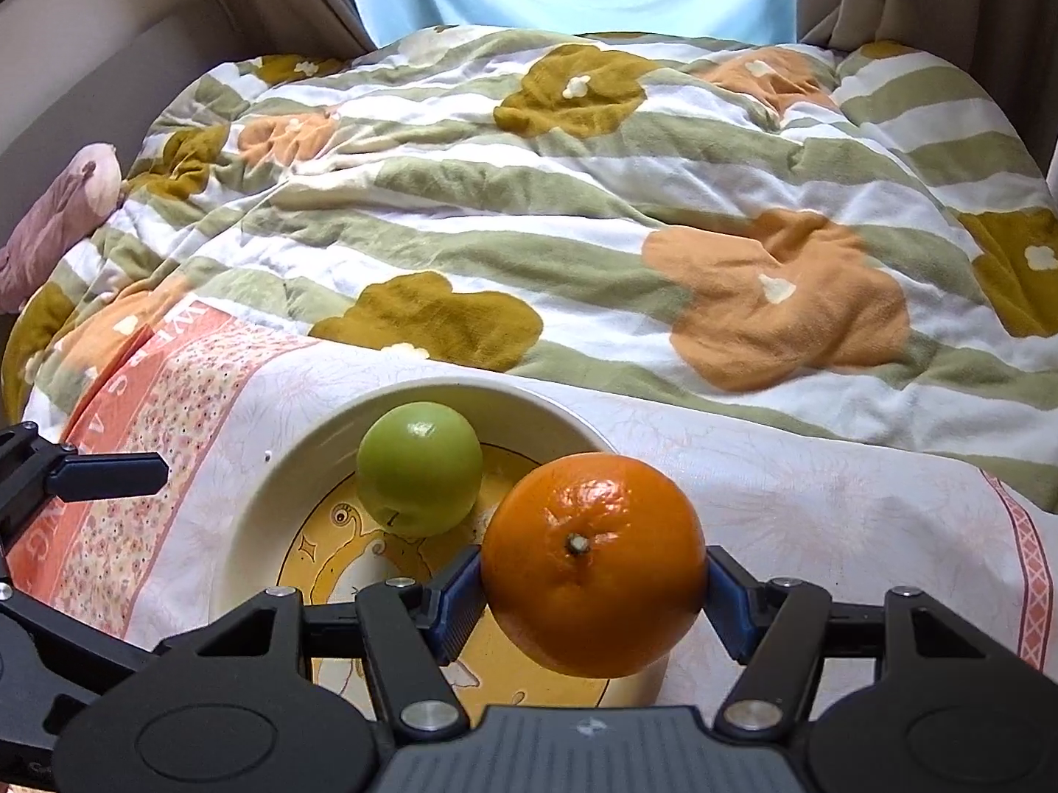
the tangerine span across (m): 0.051
closest to lens, the round green apple or the tangerine: tangerine
Distance (the round green apple @ (419,460), the tangerine @ (595,573)) (m): 0.113
